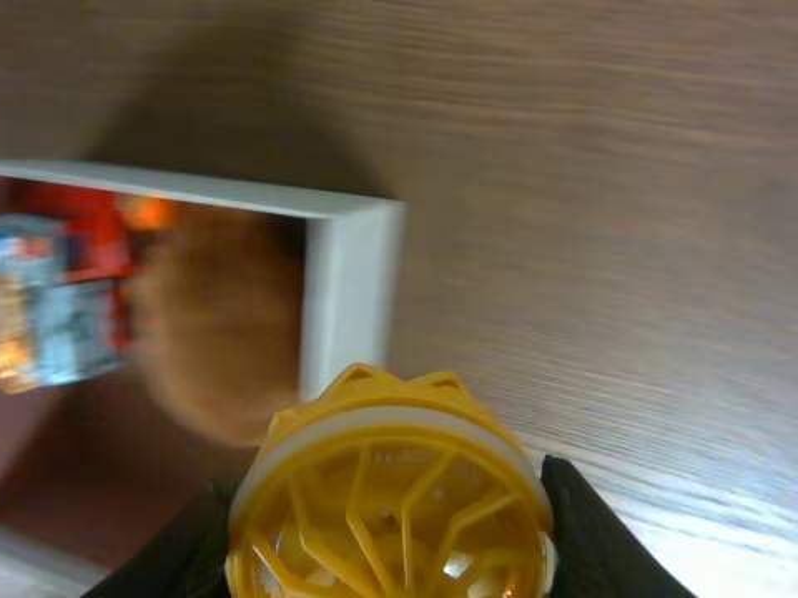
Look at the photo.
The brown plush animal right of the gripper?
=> no
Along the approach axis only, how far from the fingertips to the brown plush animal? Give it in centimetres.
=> 14.0 cm
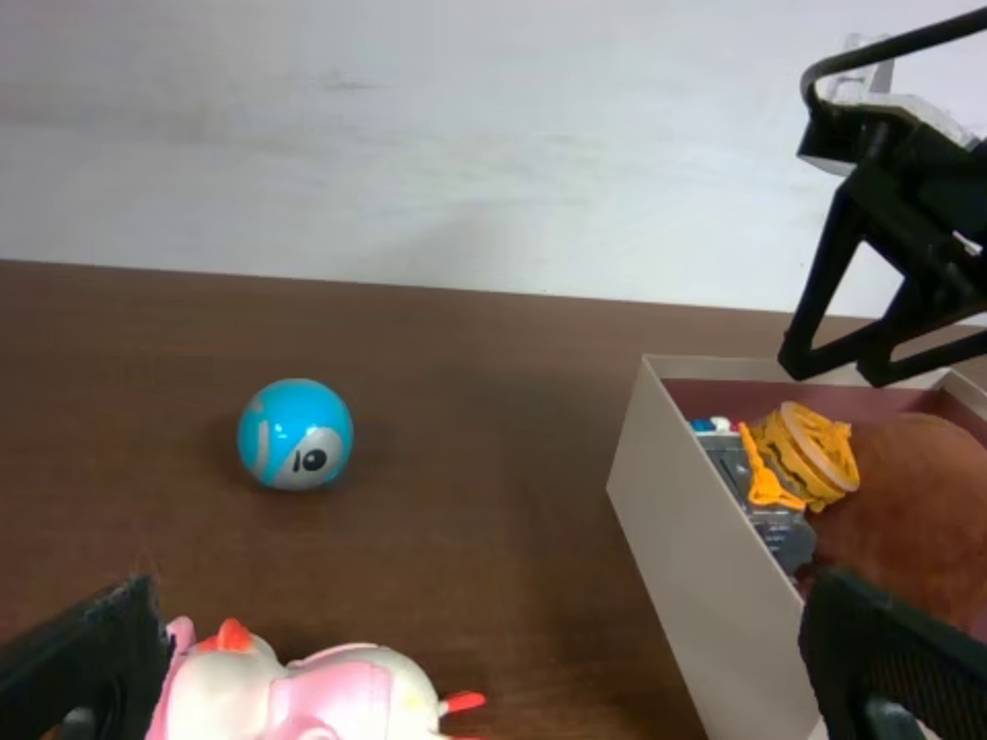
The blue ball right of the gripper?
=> no
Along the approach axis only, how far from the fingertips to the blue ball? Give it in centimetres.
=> 21.6 cm
